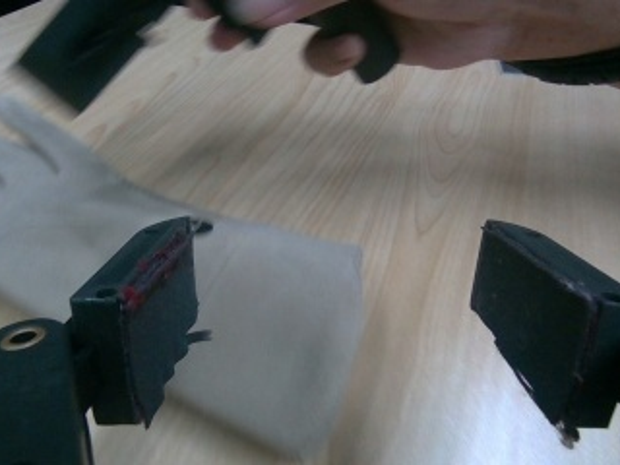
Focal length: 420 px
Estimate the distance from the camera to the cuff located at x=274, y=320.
0.181 m
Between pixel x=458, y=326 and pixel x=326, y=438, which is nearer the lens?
pixel x=326, y=438
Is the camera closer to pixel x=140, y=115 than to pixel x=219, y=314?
nope
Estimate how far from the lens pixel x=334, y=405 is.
0.156 m
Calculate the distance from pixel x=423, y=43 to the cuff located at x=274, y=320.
0.143 m
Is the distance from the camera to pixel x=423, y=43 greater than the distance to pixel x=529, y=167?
nope
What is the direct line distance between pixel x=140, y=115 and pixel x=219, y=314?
0.185 m
